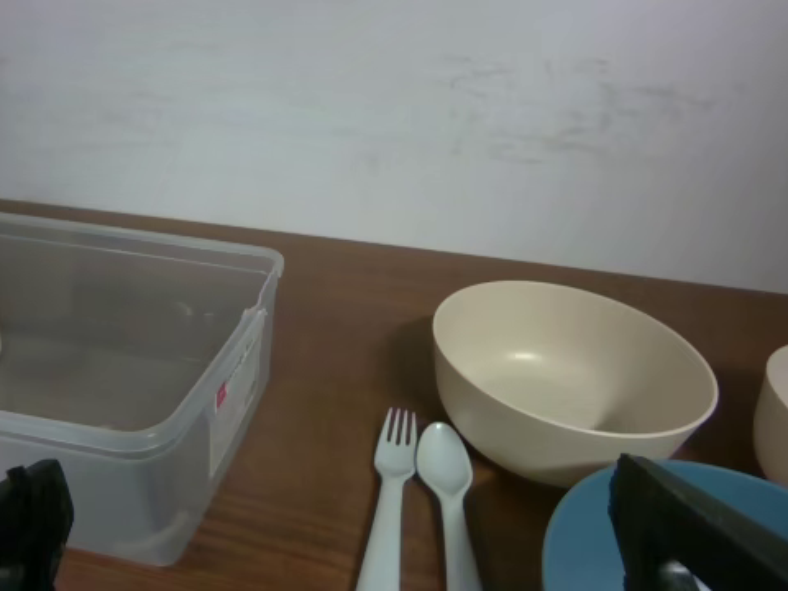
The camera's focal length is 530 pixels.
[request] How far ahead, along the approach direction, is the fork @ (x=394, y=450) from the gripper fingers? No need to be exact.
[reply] 188 mm
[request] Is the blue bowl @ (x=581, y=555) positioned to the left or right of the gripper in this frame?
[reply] right
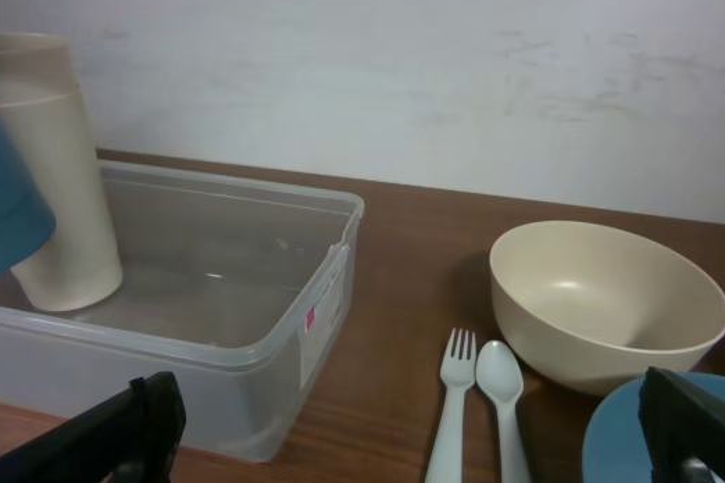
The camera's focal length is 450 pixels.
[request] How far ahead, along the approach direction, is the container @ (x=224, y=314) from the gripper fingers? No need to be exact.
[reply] 240 mm
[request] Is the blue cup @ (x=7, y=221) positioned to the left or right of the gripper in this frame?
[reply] left
